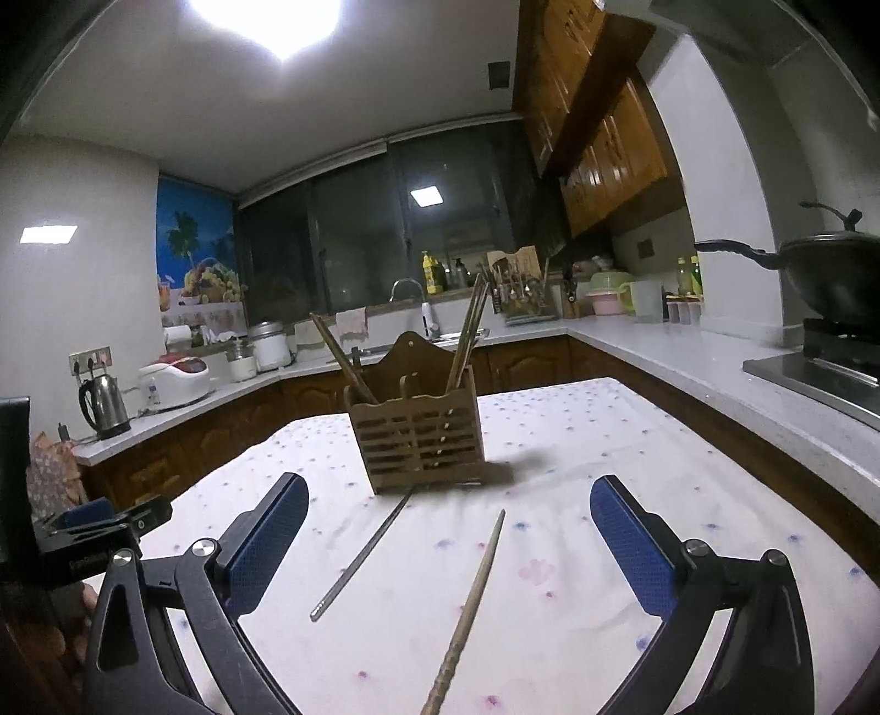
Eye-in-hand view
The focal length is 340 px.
The real-world width of the slatted wooden utensil holder at (423, 435) is close to 14.5 cm.
The slatted wooden utensil holder at (423, 435) and the wooden chopstick at (484, 567) differ in depth, and the closer of them is the wooden chopstick.
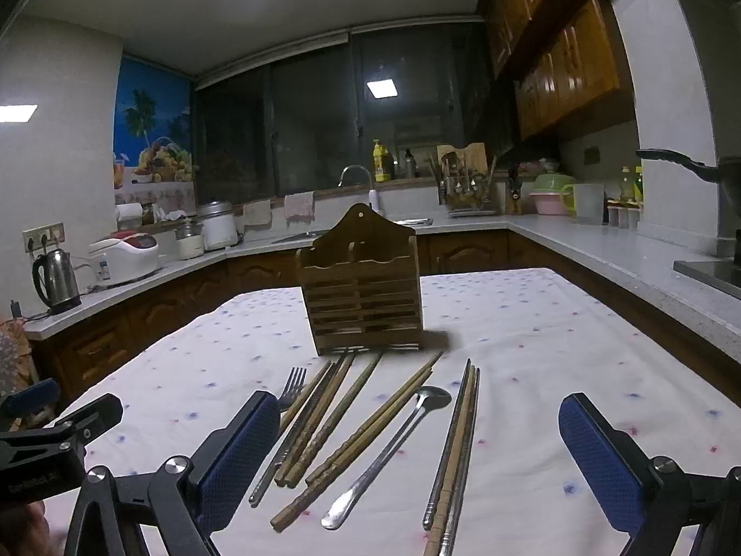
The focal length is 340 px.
The real-world width of the wooden utensil holder at (358, 276) is close to 14.8 cm.
The wooden utensil holder at (358, 276) and the fork at (292, 390) differ in depth, and the closer of them is the fork.
